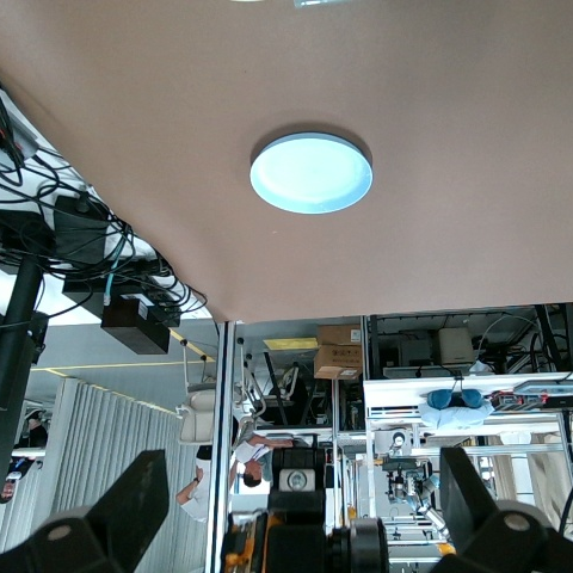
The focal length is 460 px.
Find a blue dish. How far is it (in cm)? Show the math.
Pixel: (310, 173)
Edges: (250, 173), (373, 173)
Size in pixels = 373 - 250 = 123 px
Physical size ≈ 18.7 cm
Depth = focal length · physical size / size in pixels = 460 · 18.7 / 123 = 69.9 cm
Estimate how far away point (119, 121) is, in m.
0.609
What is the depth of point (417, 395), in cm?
242.5
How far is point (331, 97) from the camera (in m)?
0.582
